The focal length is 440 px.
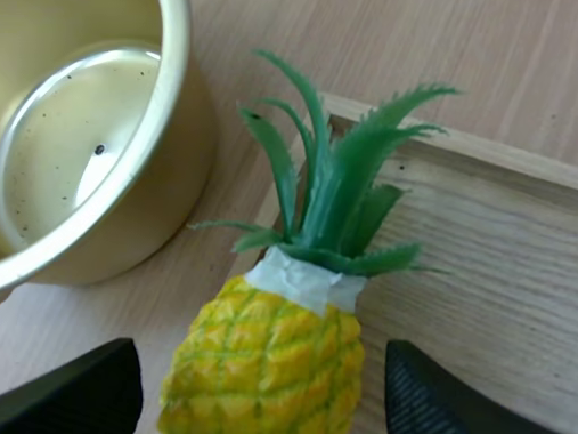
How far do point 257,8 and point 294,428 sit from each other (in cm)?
20.7

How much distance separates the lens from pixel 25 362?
0.684ft

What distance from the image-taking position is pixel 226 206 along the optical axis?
8.09 inches

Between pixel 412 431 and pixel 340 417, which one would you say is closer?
pixel 412 431

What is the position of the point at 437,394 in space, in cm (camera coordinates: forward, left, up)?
(7.9, -2.7, -3.3)

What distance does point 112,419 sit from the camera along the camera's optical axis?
9.9cm

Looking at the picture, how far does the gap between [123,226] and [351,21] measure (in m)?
0.14

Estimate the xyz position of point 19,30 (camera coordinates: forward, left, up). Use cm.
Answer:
(22.9, 13.3, 9.2)

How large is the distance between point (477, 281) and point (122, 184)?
0.408 ft

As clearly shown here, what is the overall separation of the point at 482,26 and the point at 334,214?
5.26 inches

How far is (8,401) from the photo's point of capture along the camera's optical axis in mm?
78

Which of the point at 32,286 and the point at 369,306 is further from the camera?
the point at 32,286

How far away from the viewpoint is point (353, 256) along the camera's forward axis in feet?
0.43

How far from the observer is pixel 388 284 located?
0.542ft

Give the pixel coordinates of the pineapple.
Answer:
(265, 394)

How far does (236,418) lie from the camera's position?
10.8 cm

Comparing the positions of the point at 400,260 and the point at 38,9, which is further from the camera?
the point at 38,9

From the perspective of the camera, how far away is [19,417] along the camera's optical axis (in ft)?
0.24
